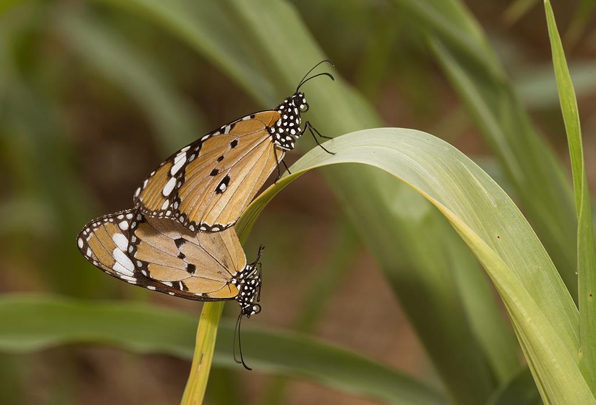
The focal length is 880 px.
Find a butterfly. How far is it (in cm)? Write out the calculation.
Pixel: (226, 167)
Opposite edges: (147, 215), (333, 79)
Apparent size = √((333 - 147)² + (215 - 79)²) = 230 px
Real size ≈ 5.3 cm
Distance = focal length × real size / apparent size = 880 × 5.3 / 230 = 20.3 cm
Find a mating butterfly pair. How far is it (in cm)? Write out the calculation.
Pixel: (201, 212)
Opposite edges: (131, 281), (329, 62)
Apparent size = √((329 - 131)² + (281 - 62)²) = 295 px
Real size ≈ 6.7 cm
Distance = focal length × real size / apparent size = 880 × 6.7 / 295 = 20.0 cm
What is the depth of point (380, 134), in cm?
16.2
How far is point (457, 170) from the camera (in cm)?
15.8
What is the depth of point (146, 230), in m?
0.196
